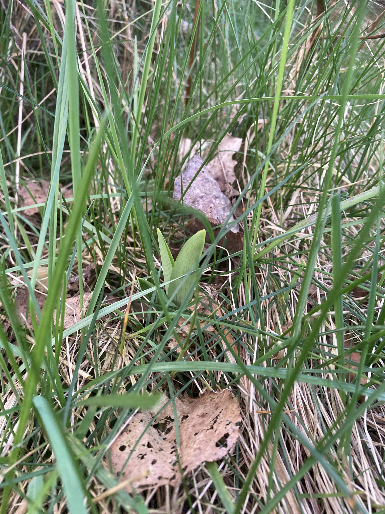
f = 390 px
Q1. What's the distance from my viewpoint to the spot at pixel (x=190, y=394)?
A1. It's 0.185 m away.

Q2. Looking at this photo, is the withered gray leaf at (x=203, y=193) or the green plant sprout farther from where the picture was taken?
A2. Looks like the withered gray leaf.

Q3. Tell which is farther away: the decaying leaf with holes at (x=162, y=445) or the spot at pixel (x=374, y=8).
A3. I'd go with the spot at pixel (x=374, y=8).

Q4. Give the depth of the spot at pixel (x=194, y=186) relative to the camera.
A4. Close to 0.260 m.

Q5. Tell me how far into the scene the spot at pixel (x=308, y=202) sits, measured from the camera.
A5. Estimated at 0.274 m.

